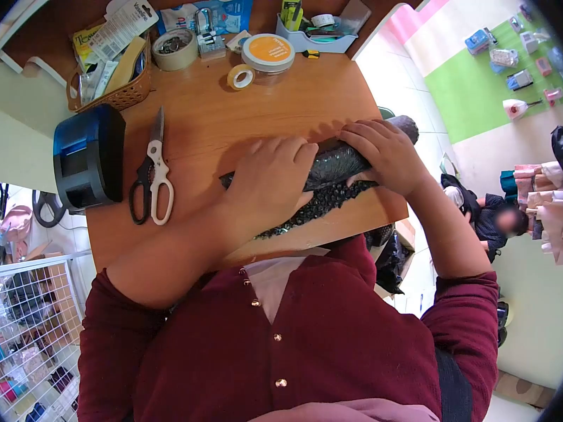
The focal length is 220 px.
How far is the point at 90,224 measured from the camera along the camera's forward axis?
26.9 cm

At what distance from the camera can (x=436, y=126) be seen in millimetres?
1312

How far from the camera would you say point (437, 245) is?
10.96 inches

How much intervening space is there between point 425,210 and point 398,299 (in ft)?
3.899

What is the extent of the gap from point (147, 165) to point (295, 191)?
0.237 metres

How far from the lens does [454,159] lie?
4.359 feet

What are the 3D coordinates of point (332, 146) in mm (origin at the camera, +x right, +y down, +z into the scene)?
(73, -92, 294)

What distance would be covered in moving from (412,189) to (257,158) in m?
0.230

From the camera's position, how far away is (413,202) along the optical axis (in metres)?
0.297

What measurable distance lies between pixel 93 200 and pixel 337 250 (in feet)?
1.601

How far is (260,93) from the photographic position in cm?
34.8

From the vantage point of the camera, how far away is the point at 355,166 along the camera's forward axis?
303 millimetres

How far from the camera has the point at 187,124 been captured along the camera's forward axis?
0.315 m

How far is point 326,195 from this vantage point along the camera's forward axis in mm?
345

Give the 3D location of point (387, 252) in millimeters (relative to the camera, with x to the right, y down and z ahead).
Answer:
(431, 165, 790)

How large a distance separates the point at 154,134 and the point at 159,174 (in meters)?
0.073

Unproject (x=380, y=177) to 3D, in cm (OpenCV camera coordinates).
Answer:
(14.9, -5.2, 30.1)
